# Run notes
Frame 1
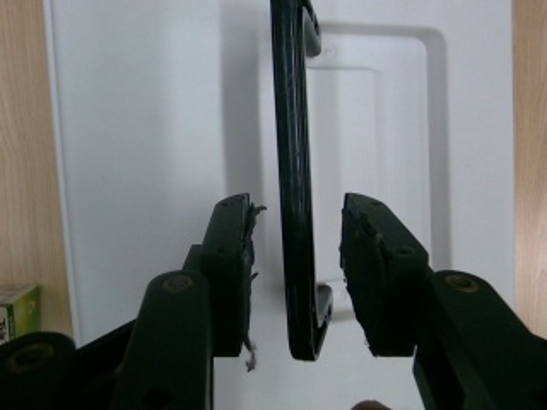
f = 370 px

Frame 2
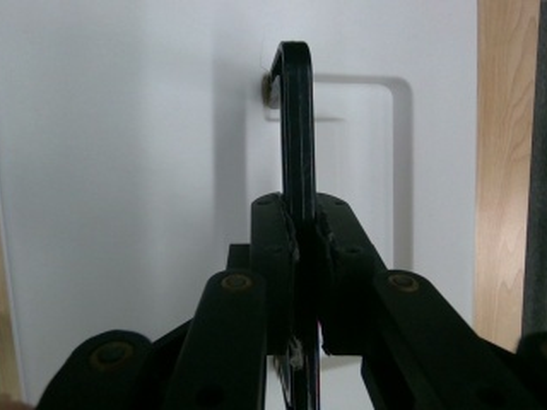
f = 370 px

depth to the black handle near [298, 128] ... 0.09 m
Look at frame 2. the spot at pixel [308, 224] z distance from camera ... 0.09 m
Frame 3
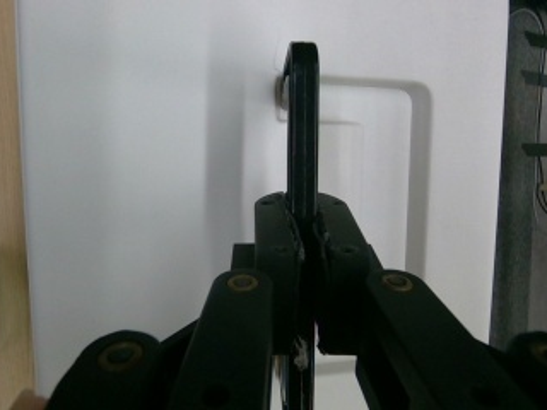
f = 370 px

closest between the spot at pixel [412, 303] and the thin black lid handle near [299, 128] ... the spot at pixel [412, 303]
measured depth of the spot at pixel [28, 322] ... 0.27 m
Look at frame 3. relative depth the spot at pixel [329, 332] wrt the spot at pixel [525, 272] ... -1.26 m
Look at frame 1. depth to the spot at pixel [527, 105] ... 0.33 m
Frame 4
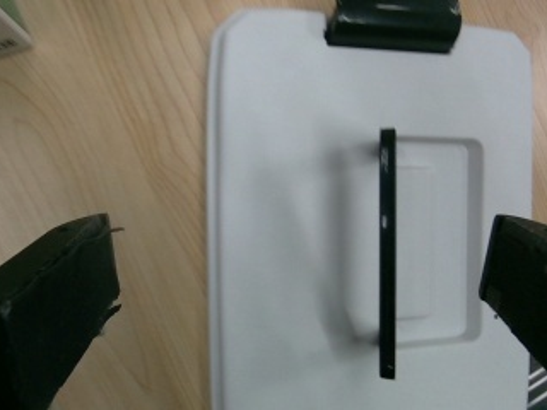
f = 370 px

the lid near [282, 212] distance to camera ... 0.18 m
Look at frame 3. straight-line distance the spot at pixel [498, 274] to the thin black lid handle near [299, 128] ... 1.46 m
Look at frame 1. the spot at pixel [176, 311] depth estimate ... 0.06 m
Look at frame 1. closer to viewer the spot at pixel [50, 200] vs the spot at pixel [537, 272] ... the spot at pixel [50, 200]
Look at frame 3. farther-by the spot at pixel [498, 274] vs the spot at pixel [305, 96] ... 1.21 m
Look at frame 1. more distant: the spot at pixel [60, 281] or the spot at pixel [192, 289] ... the spot at pixel [60, 281]
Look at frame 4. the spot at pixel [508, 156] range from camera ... 0.20 m
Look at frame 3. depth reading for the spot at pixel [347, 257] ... 0.08 m
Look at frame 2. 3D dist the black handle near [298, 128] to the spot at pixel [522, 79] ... 0.35 m
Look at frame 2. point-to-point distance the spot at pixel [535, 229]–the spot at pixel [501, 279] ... 1.06 m
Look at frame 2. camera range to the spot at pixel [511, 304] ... 0.36 m
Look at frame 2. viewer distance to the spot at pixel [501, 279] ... 0.36 m
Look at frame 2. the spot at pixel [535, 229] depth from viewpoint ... 1.21 m
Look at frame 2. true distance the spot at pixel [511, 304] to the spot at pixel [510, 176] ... 0.13 m
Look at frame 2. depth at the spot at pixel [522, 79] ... 0.34 m
